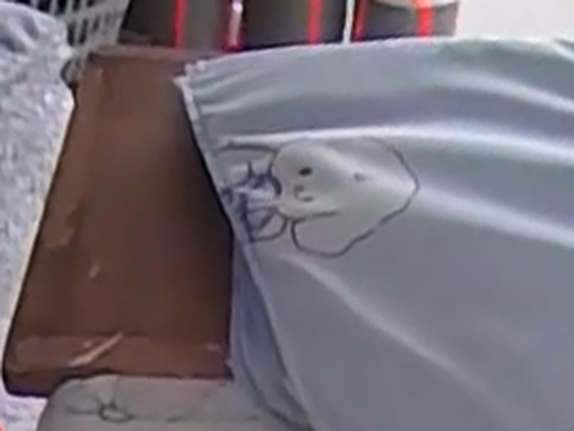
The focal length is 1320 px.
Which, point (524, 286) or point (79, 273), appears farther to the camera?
point (79, 273)

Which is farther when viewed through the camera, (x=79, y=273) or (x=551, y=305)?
(x=79, y=273)

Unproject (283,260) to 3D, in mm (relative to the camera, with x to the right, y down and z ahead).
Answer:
(-1, 23, 664)

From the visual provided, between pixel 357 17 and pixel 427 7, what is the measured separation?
0.110 m

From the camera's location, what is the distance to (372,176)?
2.358ft

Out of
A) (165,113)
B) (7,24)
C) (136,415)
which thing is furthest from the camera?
(7,24)

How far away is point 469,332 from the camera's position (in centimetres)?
62.3

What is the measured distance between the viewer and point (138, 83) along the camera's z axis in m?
0.915

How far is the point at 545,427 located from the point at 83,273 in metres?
0.279

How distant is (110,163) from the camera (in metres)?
0.862

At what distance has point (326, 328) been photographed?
2.157 feet

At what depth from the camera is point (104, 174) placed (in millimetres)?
850

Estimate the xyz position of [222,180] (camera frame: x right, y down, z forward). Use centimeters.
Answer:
(-3.5, -1.9, 72.9)

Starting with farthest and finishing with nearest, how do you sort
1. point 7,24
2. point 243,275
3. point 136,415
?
point 7,24
point 243,275
point 136,415

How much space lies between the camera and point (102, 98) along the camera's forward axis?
93.8 cm

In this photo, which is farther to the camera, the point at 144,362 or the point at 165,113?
the point at 165,113

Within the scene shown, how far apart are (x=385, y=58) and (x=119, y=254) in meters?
0.226

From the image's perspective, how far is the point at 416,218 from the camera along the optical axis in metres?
0.680

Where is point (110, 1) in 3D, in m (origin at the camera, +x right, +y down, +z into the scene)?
(-0.226, -0.277, 1.731)

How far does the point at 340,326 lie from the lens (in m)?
0.647

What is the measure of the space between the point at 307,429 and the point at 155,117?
32.9 centimetres

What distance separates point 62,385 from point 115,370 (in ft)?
0.115

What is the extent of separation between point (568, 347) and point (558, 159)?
0.519ft
